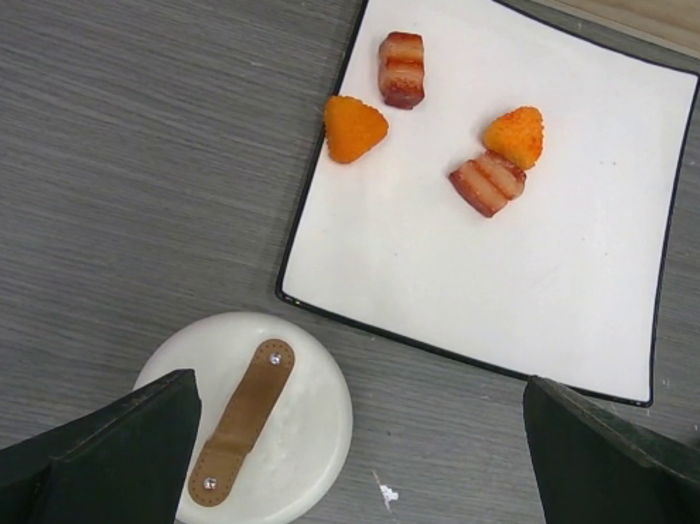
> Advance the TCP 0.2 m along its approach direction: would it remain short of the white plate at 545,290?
No
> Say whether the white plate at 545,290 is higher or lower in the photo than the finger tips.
Higher
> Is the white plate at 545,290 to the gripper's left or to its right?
Right
